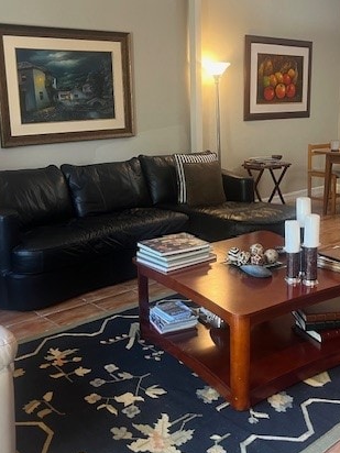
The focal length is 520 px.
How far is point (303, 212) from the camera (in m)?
2.58
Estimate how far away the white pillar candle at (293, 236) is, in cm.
240.4
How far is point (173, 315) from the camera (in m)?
2.73
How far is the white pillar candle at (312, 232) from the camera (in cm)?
241.8
